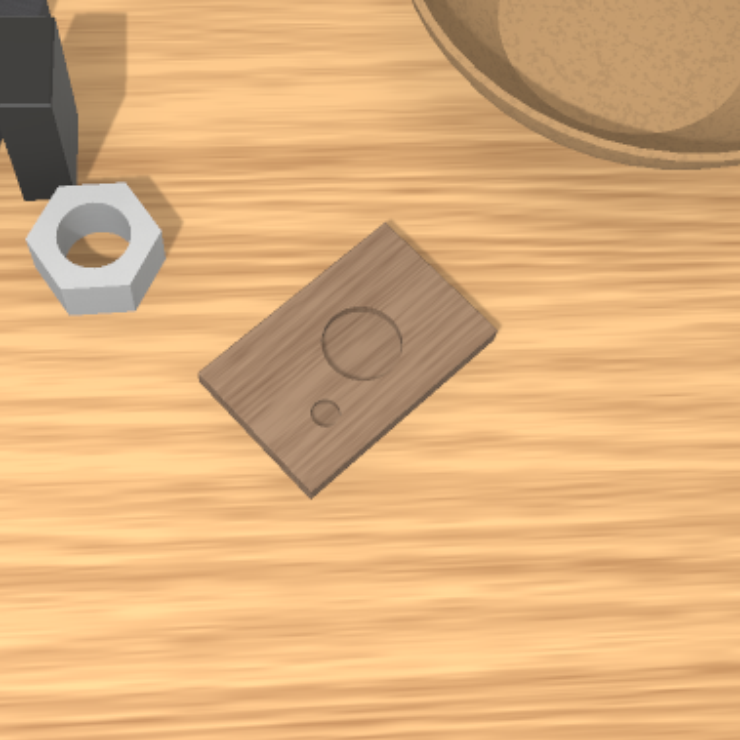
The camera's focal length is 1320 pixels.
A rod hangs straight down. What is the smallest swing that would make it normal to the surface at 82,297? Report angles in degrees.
89
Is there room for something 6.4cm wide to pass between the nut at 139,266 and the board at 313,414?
no
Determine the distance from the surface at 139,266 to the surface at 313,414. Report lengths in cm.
7.5
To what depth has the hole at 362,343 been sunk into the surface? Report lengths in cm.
0.4
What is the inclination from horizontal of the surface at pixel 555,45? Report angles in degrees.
0
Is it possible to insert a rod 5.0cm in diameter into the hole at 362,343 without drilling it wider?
no
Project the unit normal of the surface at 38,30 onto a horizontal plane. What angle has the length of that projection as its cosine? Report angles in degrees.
90
